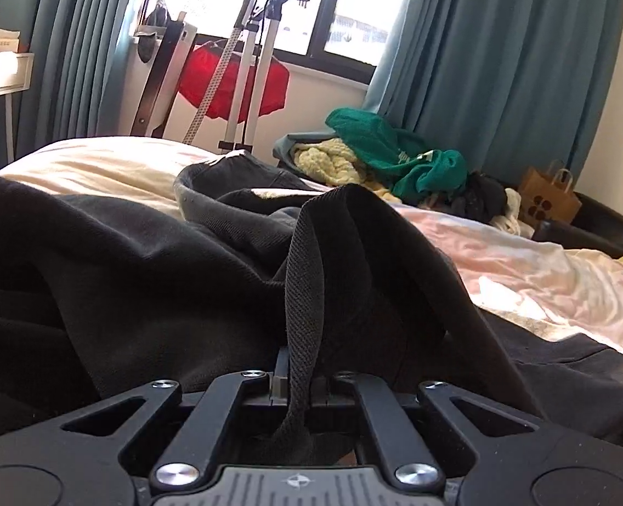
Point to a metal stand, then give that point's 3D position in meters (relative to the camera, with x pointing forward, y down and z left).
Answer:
(251, 57), at (1.224, -0.638, 0.192)

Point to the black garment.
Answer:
(130, 282)

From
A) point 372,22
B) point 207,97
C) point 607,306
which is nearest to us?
point 607,306

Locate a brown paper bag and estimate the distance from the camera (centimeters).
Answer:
(550, 197), 168.5 centimeters

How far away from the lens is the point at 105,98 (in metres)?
1.50

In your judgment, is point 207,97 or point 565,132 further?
point 565,132

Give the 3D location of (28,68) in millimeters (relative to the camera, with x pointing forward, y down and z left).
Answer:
(1296, -785, 1181)

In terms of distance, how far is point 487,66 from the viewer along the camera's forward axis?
1665 mm

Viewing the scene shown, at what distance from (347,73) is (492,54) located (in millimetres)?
706

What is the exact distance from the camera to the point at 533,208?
68.29 inches

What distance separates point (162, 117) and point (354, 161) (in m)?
0.75

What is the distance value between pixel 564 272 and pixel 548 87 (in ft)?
4.93

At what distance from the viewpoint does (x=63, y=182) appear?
43.9 cm

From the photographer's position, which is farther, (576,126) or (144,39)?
(576,126)

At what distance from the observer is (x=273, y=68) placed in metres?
1.32

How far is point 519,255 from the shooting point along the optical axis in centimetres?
72.3

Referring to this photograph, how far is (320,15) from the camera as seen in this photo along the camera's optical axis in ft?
5.56

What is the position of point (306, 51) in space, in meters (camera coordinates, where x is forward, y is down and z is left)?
(1.755, -0.936, 0.017)

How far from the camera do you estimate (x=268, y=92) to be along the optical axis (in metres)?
1.35

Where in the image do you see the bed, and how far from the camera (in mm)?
(569, 282), 703 mm

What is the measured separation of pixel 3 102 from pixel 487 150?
225.4cm
